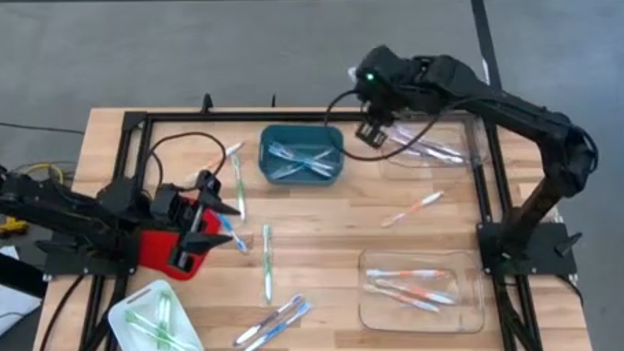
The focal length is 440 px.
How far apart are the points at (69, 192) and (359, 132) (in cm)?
53.4
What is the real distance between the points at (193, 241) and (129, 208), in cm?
12.1
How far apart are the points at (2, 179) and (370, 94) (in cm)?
66.7
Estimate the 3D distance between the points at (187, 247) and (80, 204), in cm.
21.8
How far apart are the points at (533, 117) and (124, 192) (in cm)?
65.4
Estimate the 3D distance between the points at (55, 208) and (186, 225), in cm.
22.4
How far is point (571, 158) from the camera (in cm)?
68.0
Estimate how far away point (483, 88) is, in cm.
66.6
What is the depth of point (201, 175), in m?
0.784
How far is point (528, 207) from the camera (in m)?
0.814
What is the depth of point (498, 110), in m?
0.652
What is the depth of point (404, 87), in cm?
69.3
